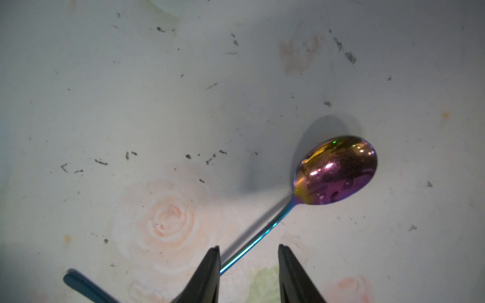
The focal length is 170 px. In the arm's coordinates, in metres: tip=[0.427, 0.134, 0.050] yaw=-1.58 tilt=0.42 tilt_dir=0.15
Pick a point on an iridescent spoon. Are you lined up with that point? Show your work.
Iridescent spoon: pixel (336, 171)
Where the gripper would land: (248, 222)
Gap right in the picture ≈ 0.058 m
Gap up in the picture ≈ 0.041 m
Picture right, in the arm's axes = (cos(yaw), sin(yaw)) = (cos(-1.58), sin(-1.58)) = (-0.009, -1.000)
Picture up, in the arm's axes = (-sin(yaw), cos(yaw)) = (1.000, -0.009)
Move = gap right · picture right + gap up · picture up = 0.058 · (-0.009, -1.000) + 0.041 · (1.000, -0.009) = (0.040, -0.058) m
Target = tip + move = (0.427, 0.134) + (0.040, -0.058) = (0.467, 0.076) m
Distance to move = √(0.040² + (-0.058)²) = 0.070 m
Lined up (within 0.02 m)? 0.070 ≥ 0.02, so no
